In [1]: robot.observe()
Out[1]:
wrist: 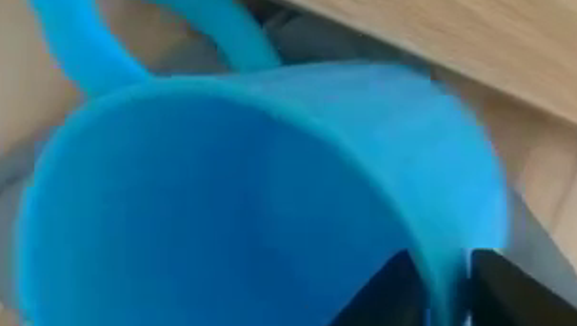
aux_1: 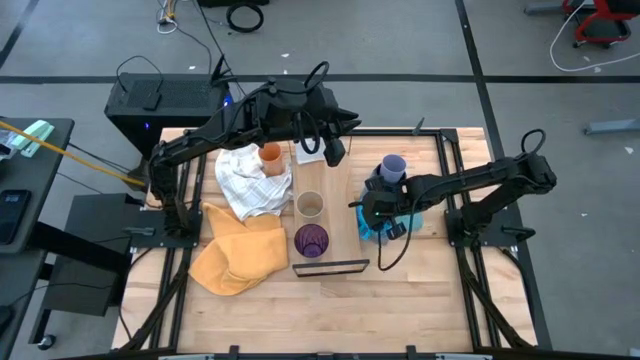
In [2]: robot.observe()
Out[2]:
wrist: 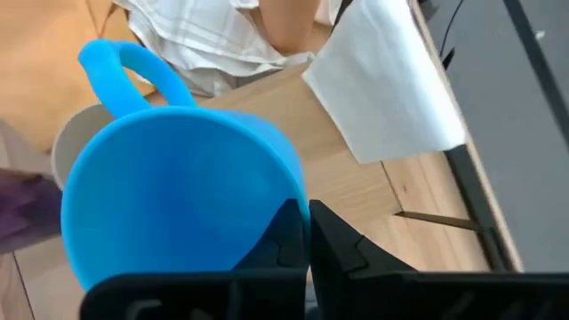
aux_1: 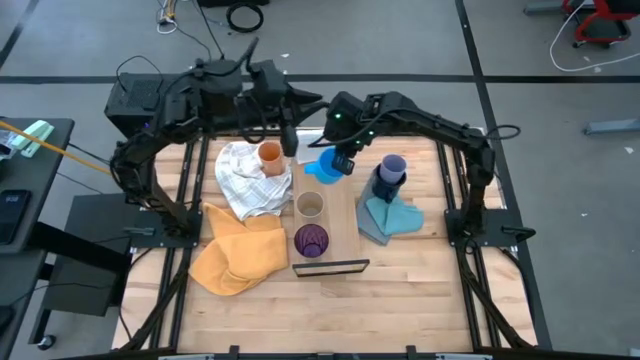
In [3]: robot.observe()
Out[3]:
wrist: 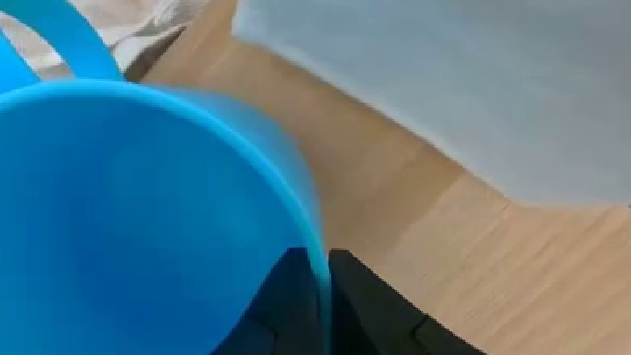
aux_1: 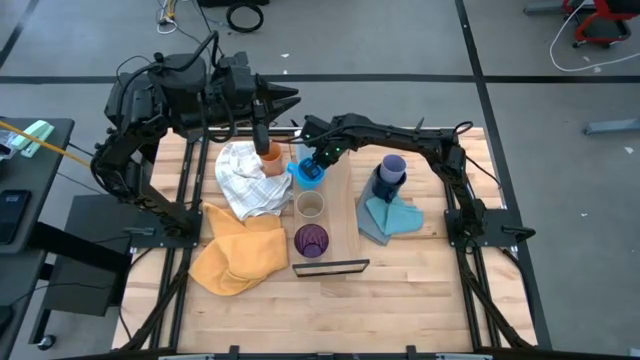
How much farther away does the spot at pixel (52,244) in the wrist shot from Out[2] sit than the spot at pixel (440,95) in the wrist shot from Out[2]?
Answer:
Compared with the spot at pixel (440,95) in the wrist shot from Out[2], the spot at pixel (52,244) in the wrist shot from Out[2] is farther from the lens by 12.6 centimeters.
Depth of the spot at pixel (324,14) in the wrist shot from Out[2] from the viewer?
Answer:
The estimated depth of the spot at pixel (324,14) in the wrist shot from Out[2] from the camera is 36.7 centimeters.
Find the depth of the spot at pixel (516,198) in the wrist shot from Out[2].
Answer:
Along the camera's viewing axis, the spot at pixel (516,198) in the wrist shot from Out[2] is 123.0 centimeters out.
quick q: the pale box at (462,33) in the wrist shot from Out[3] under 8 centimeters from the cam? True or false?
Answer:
False
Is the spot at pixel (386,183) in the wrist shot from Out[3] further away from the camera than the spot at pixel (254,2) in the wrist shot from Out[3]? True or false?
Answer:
True
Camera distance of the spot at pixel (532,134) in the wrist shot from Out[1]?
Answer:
The distance from the camera to the spot at pixel (532,134) in the wrist shot from Out[1] is 22.1 centimeters.
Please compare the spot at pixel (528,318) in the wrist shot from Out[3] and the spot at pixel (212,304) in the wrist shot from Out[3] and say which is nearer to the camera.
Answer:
In the depth comparison of the spot at pixel (528,318) in the wrist shot from Out[3] and the spot at pixel (212,304) in the wrist shot from Out[3], the closer one is the spot at pixel (212,304) in the wrist shot from Out[3].
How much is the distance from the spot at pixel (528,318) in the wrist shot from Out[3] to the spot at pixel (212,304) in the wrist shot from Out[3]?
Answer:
As the crow flies, the spot at pixel (528,318) in the wrist shot from Out[3] to the spot at pixel (212,304) in the wrist shot from Out[3] is 11.5 centimeters.
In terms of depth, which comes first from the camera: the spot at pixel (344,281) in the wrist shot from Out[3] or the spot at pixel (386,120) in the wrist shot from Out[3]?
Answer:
Looking at the spot at pixel (344,281) in the wrist shot from Out[3] and the spot at pixel (386,120) in the wrist shot from Out[3], the camera sits closer to the spot at pixel (344,281) in the wrist shot from Out[3].
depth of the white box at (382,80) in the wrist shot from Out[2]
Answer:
From the lens, the white box at (382,80) in the wrist shot from Out[2] is about 20.7 centimeters away.
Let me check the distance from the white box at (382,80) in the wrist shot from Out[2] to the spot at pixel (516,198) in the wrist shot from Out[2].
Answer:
The actual distance between the white box at (382,80) in the wrist shot from Out[2] and the spot at pixel (516,198) in the wrist shot from Out[2] is close to 140.4 centimeters.
